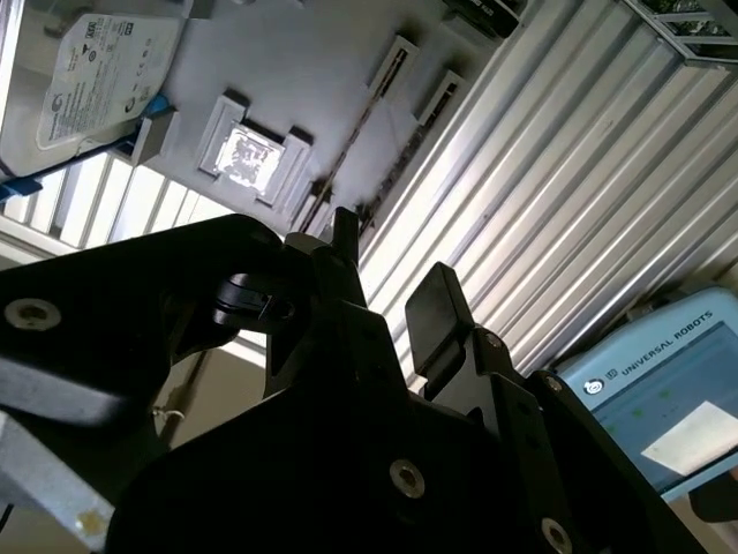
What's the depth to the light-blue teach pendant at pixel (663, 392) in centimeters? The range from the camera to the light-blue teach pendant at pixel (663, 392) is 38.8 centimeters.
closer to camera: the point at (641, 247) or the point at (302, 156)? When the point at (641, 247) and the point at (302, 156) are compared by distance to the camera, the closer is the point at (302, 156).
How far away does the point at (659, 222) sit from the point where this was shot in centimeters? The depth of the point at (659, 222) is 35.0 centimeters.
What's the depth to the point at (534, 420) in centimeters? The point at (534, 420) is at a depth of 8.8 centimeters.
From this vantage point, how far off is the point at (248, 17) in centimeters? In this image, the depth of the point at (248, 17) is roughly 27.1 centimeters.
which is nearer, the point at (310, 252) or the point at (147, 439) Of the point at (310, 252) and the point at (147, 439), the shallower in depth is the point at (147, 439).
